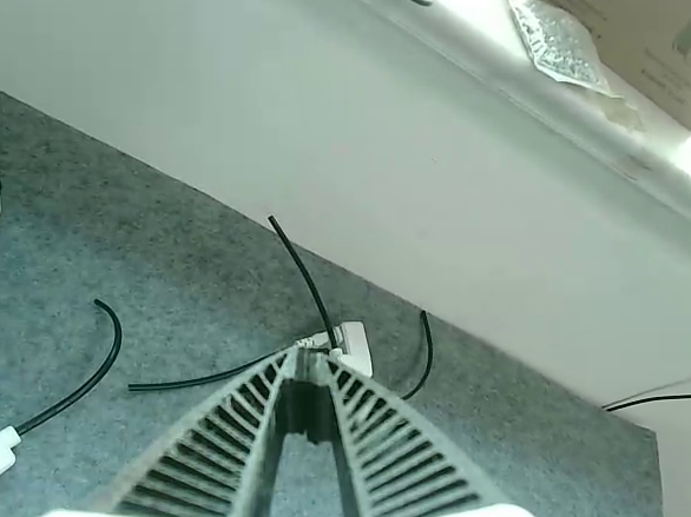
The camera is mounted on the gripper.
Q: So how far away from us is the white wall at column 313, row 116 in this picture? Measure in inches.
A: 15.5 inches
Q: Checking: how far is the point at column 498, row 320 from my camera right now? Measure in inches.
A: 20.7 inches
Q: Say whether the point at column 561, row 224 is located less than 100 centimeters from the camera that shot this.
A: yep
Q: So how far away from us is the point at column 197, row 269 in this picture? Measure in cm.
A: 44.4 centimeters
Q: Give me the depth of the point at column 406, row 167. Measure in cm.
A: 41.2 centimeters
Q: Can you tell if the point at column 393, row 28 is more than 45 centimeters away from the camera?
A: nope
